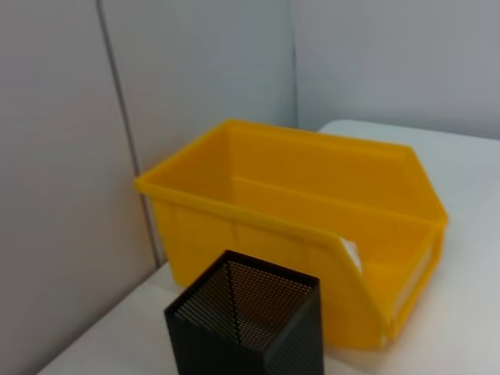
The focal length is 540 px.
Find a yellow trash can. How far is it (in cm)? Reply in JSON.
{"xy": [272, 194], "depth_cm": 53.5}
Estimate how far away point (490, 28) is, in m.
0.654
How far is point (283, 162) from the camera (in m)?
0.513
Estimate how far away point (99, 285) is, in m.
0.489
